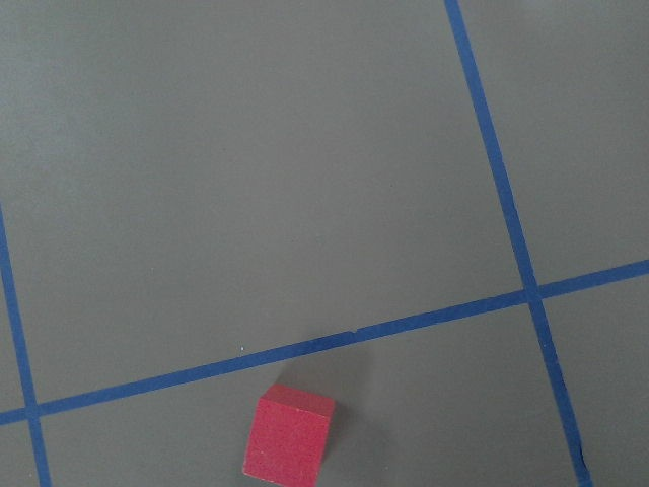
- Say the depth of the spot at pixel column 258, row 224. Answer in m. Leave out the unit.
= 0.371
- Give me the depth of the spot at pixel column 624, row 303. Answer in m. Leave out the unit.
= 0.341
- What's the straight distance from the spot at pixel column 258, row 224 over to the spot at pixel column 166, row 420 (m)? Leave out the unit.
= 0.170
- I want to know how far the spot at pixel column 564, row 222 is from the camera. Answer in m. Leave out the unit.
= 0.348
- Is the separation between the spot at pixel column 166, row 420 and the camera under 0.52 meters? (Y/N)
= Y.
